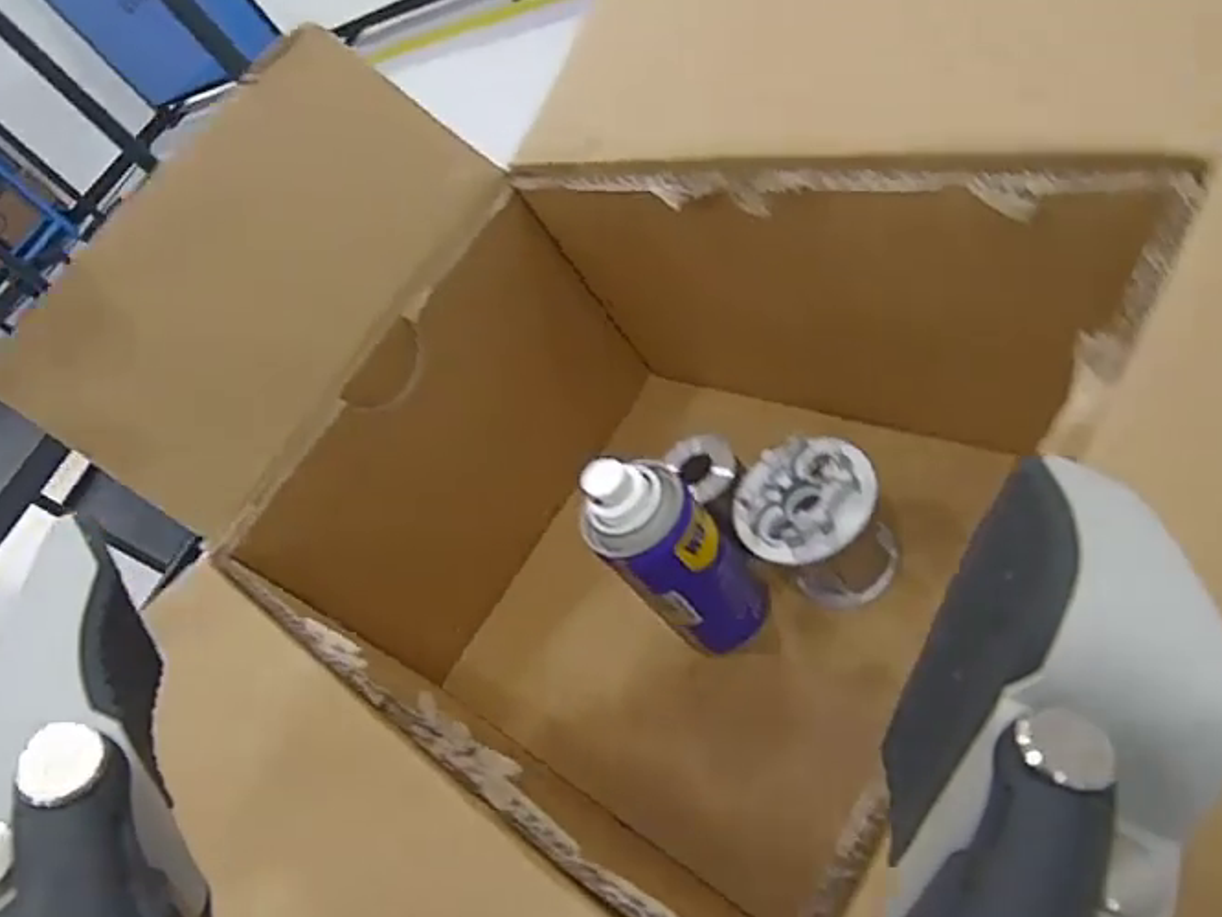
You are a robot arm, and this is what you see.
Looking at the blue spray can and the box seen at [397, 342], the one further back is the box.
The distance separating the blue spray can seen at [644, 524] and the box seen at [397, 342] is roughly 6.3 inches.
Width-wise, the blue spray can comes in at 1.6 inches.
